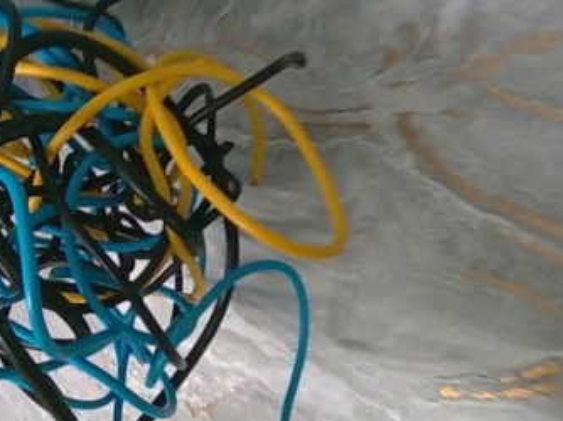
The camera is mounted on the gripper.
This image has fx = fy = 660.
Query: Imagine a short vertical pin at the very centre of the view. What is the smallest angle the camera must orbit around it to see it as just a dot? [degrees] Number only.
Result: 42
